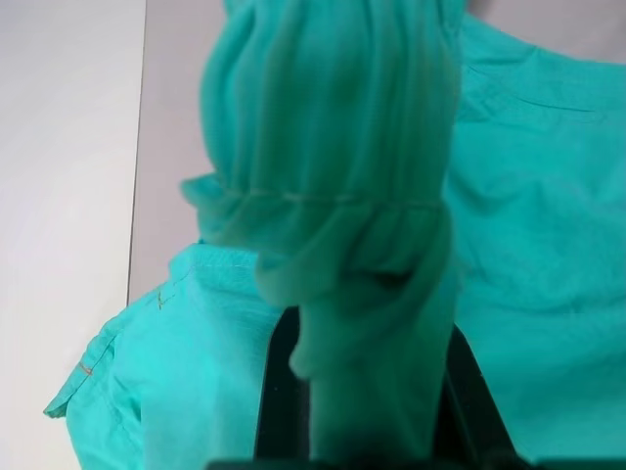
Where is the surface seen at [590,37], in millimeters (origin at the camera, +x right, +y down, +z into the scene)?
(171, -119, 230)

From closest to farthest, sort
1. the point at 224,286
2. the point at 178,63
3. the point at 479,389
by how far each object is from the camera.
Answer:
the point at 479,389, the point at 224,286, the point at 178,63

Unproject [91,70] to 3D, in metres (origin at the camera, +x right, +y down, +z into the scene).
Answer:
(-0.226, -0.171, 0.401)

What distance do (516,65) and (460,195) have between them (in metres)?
0.08

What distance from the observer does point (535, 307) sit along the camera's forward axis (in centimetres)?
15.5

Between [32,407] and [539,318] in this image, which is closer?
[539,318]

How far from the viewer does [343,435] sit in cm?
6.4

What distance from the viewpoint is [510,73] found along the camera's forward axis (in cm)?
20.5

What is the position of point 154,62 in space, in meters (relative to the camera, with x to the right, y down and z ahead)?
(-0.148, -0.164, 0.368)

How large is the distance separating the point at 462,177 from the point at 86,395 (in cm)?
22.2

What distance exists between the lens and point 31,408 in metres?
0.25

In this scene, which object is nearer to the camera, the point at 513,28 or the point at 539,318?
the point at 539,318

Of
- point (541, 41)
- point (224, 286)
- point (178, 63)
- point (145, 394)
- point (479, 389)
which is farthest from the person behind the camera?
point (178, 63)

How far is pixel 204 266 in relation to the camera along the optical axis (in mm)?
140

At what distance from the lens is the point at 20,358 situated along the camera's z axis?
0.27 m

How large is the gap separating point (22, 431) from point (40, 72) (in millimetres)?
380

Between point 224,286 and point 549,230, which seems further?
point 549,230

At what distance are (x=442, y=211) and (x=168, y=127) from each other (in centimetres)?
29.0

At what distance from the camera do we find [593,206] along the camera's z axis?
165 millimetres

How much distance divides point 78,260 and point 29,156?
0.521 ft

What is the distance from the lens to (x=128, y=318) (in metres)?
0.19

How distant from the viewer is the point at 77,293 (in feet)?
0.91

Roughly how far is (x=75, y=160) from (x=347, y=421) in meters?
0.37
